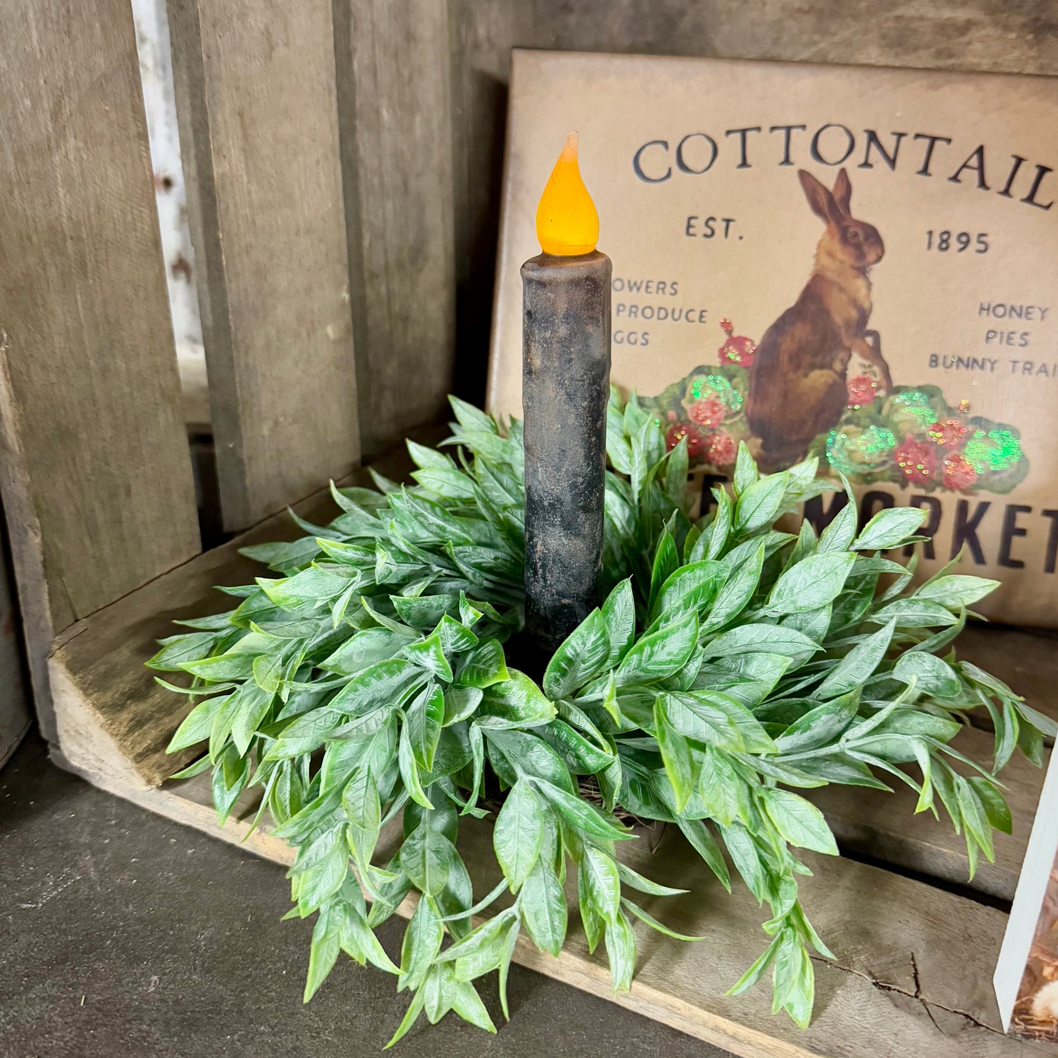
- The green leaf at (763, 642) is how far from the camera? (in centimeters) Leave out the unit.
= 43.1
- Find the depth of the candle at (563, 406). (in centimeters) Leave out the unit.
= 41.8
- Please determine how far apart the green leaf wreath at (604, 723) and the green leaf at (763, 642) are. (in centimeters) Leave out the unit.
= 5.6
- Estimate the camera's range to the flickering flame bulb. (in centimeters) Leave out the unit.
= 40.0
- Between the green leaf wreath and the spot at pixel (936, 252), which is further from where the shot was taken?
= spot at pixel (936, 252)
